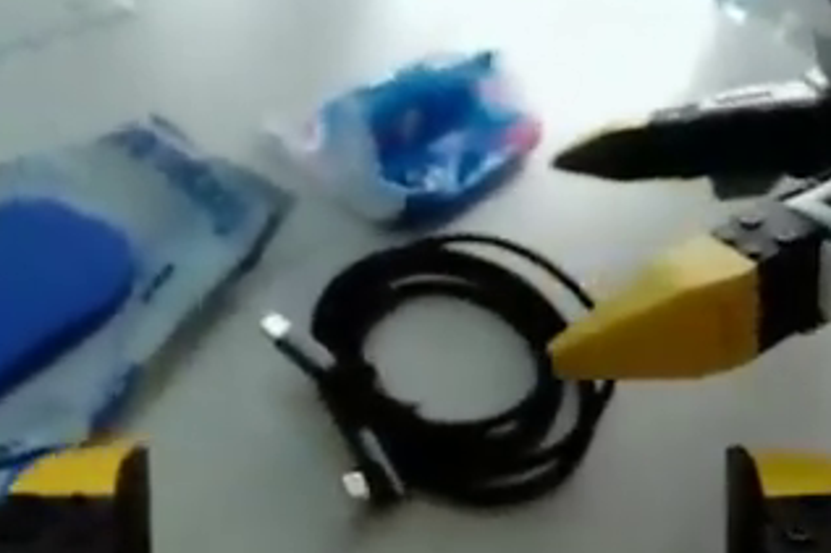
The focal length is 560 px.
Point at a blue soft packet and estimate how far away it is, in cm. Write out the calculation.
Position in the image: (407, 148)
Edges: (382, 82), (453, 213)
Size in pixels = √((453 - 382)² + (213 - 82)²) = 149 px
True size ≈ 6.9 cm
Depth = focal length · true size / size in pixels = 560 · 6.9 / 149 = 25.9 cm
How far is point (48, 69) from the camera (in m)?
0.272
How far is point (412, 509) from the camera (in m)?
0.151
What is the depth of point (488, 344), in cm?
20.9
